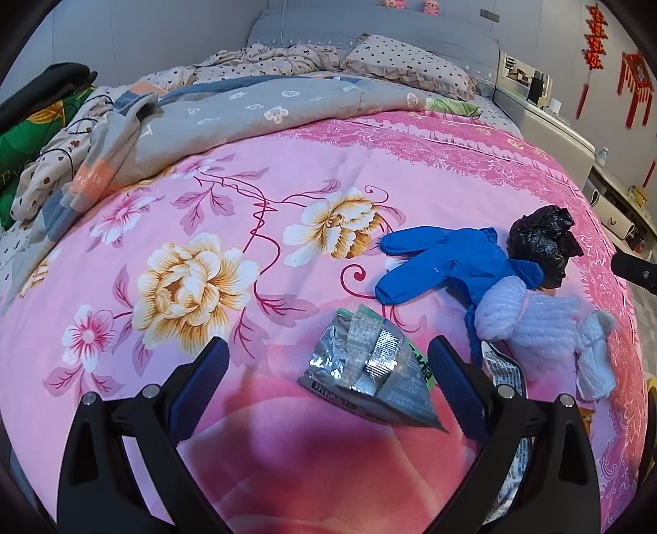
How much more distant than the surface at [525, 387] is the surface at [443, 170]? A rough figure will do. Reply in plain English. The range offset of the surface at [443, 170] beyond the surface at [525, 387] is 213 mm.
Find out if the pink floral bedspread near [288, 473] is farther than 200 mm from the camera no
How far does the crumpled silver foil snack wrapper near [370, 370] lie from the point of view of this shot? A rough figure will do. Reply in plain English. Looking through the camera, the crumpled silver foil snack wrapper near [370, 370] is about 104 mm away.
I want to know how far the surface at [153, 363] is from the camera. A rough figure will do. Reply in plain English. The distance between the lens and the surface at [153, 363] is 130 mm.
